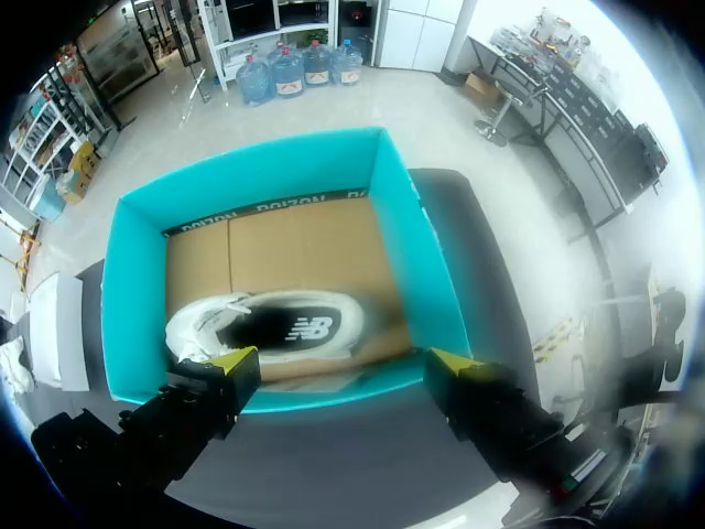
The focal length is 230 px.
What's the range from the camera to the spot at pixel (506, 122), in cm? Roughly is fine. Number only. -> 174
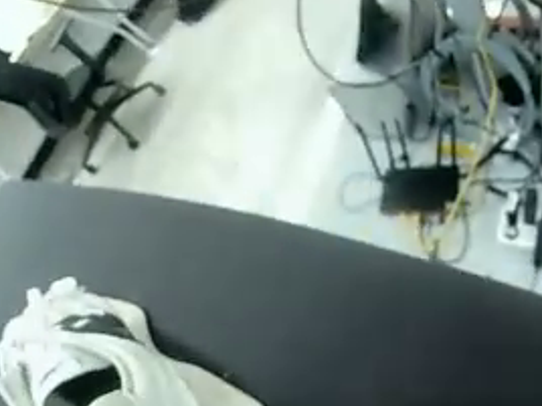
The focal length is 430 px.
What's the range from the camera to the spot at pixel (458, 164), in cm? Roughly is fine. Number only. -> 98
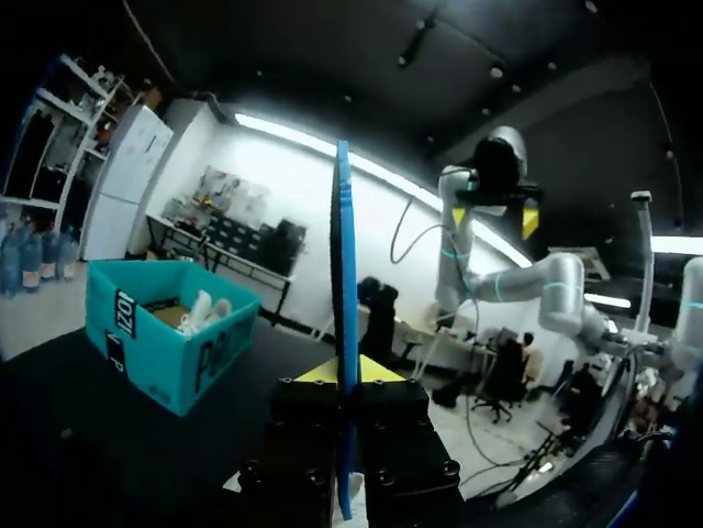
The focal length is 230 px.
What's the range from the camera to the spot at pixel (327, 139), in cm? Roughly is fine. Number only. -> 261
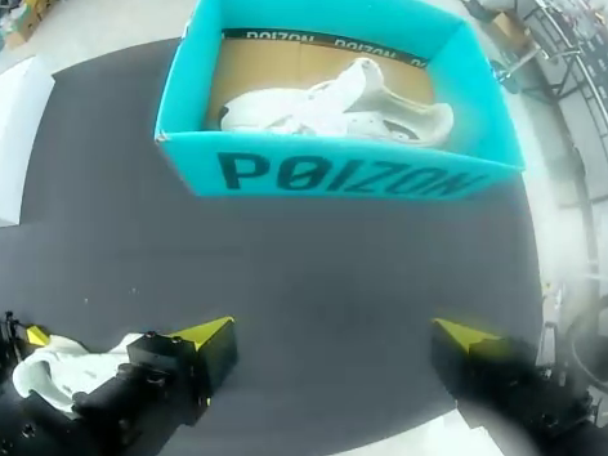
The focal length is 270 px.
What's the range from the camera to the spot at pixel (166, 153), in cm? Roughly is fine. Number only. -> 21
